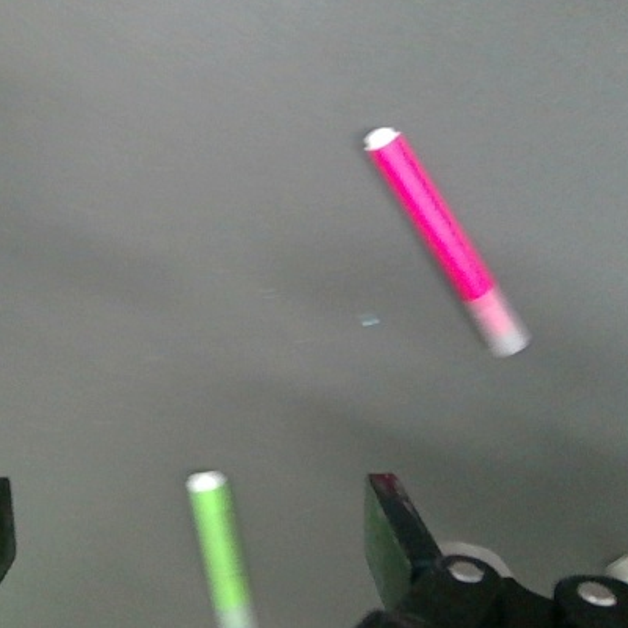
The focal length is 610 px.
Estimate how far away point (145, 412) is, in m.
0.379
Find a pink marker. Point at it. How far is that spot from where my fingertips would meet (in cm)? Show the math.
Where the fingertips would meet: pixel (191, 516), depth ≈ 16.4 cm
Pink marker: pixel (498, 322), depth ≈ 31.4 cm
Forward = object depth - fingertip depth = 31.4 - 16.4 = 15.0 cm
Right of the fingertips ≈ 15.0 cm
Down from the fingertips ≈ -4.3 cm
Straight-line distance = √(forward² + right² + down²) = √(15.0² + 15.0² + (-4.3)²) = 21.6 cm
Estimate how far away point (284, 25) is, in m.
0.296
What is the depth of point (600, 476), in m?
0.333
